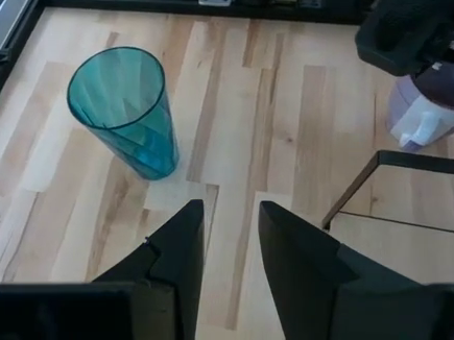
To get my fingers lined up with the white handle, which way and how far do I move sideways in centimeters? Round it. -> right 21 cm
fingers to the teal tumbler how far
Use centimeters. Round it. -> roughly 29 cm
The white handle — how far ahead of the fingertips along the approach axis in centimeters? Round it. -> roughly 23 cm
